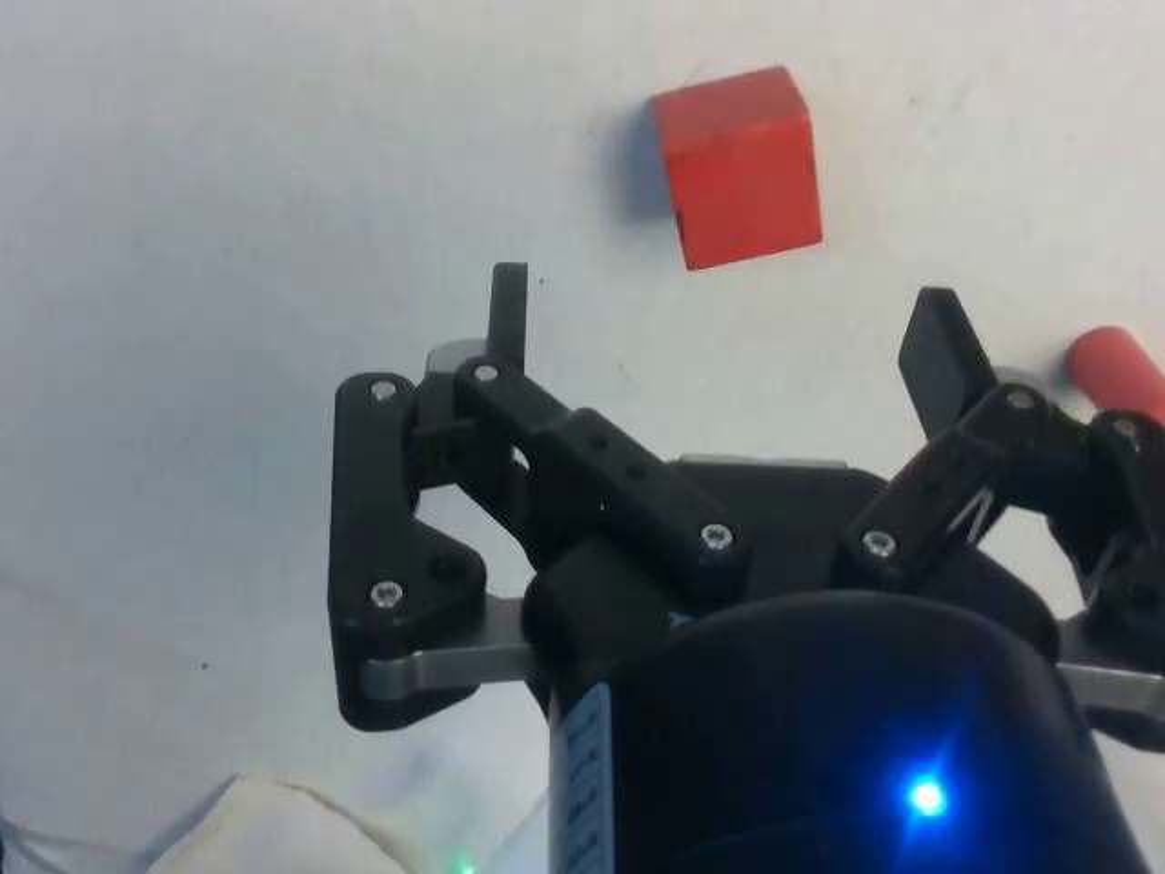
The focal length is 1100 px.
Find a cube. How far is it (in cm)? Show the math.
Location: (734, 166)
Endpoints: (725, 80), (760, 255)
Span in the image = sqrt((760 - 725)^2 + (255 - 80)^2) = 178 px
Actual span ≈ 6.5 cm
Distance = focal length * actual span / span in the image = 1100 * 6.5 / 178 = 40.2 cm
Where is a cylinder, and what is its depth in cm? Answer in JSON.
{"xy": [1113, 372], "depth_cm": 45.4}
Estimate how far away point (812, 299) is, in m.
0.46
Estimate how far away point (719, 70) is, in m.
0.40
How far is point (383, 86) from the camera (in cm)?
40.4
